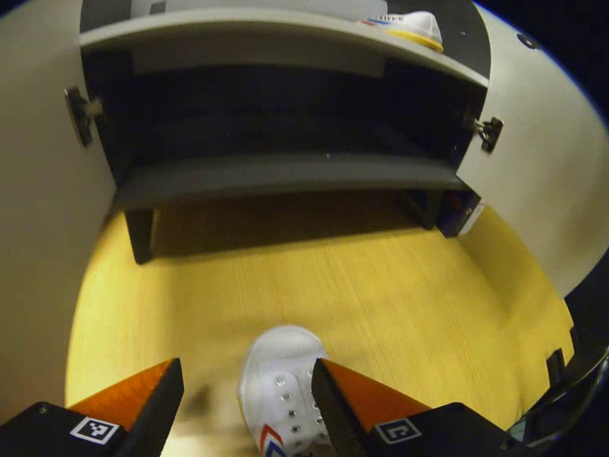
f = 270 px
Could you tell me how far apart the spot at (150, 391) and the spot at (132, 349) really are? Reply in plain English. approx 172 mm
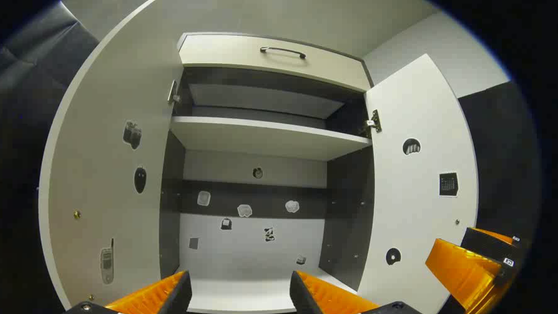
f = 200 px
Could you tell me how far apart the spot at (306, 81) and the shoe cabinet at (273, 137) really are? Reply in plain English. approx 196 mm
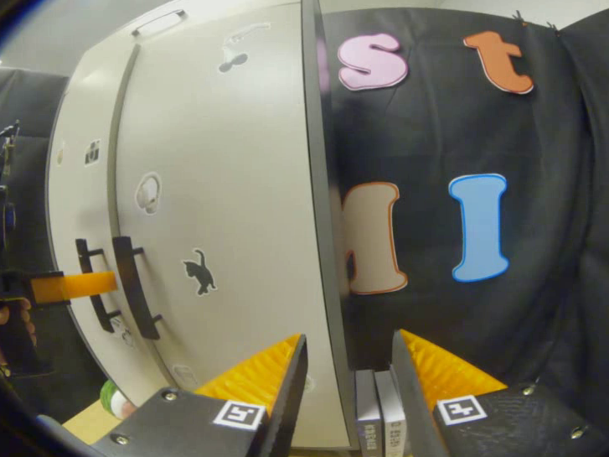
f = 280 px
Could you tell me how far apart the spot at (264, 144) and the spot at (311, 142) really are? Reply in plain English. approx 50 mm
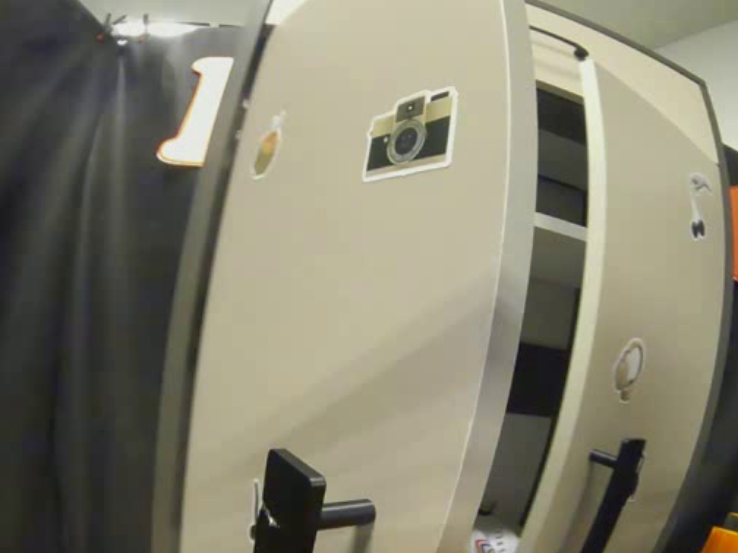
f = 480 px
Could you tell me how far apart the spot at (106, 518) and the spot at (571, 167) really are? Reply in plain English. approx 1068 mm
